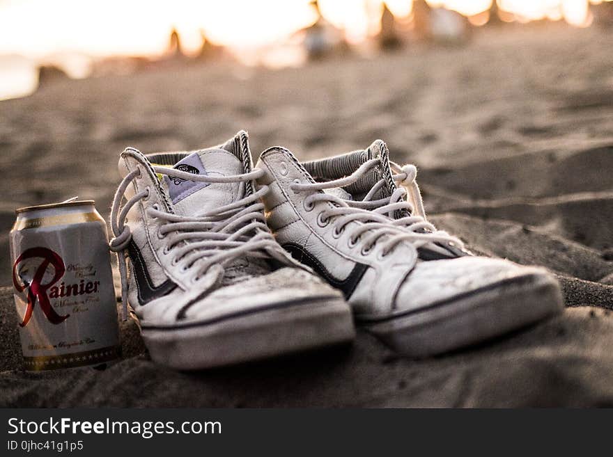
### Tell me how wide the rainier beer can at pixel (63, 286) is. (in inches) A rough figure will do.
About 3 in.

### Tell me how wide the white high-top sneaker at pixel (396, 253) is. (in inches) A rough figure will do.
About 5 in.

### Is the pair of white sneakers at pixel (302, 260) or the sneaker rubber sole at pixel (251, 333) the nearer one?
The sneaker rubber sole.

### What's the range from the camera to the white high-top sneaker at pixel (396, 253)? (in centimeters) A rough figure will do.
About 67 cm.

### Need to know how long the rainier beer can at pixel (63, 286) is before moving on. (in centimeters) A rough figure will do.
About 12 cm.

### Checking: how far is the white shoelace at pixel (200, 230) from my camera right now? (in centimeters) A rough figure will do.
About 70 cm.

